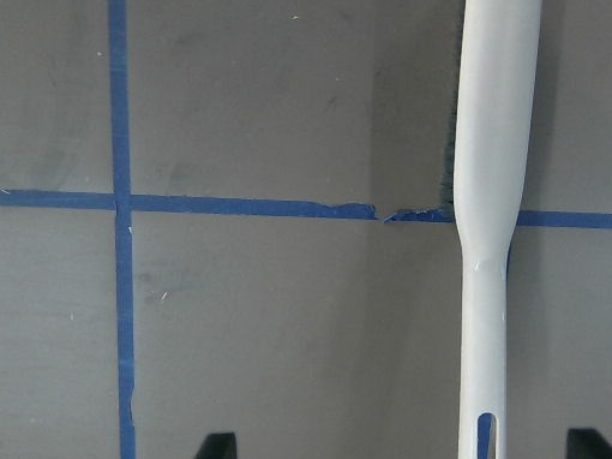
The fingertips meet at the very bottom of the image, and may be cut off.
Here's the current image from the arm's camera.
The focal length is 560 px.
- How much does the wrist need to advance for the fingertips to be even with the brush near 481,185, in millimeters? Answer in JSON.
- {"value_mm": 140}
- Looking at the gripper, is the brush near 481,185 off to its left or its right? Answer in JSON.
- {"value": "right"}
